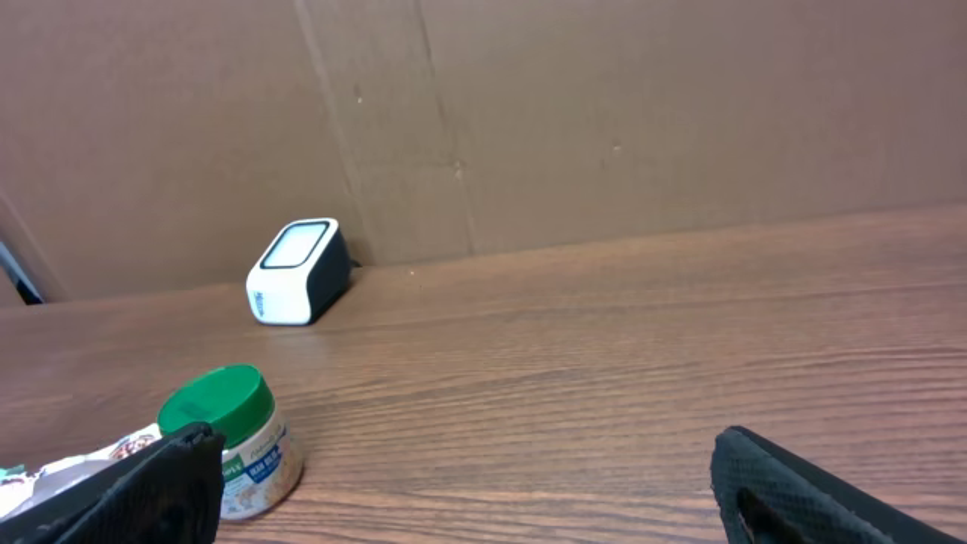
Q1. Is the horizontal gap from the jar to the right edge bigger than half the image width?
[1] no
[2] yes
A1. 2

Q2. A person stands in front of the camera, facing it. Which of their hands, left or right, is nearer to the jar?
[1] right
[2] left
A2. 1

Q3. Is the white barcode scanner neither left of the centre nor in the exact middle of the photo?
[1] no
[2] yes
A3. 1

